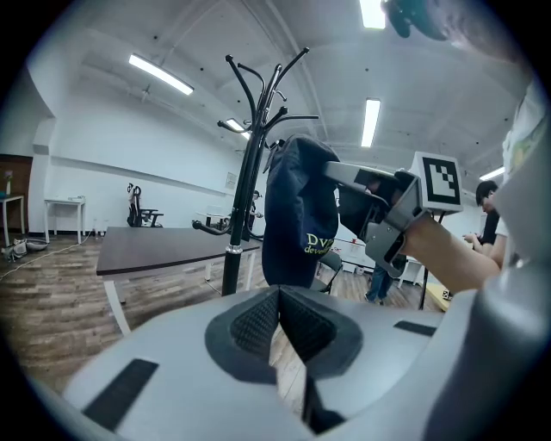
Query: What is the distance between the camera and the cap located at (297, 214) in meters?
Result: ~0.17 m
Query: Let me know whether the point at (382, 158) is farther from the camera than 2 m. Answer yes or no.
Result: yes
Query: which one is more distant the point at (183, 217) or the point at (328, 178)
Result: the point at (183, 217)
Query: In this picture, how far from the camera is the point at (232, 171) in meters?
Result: ~4.34 m
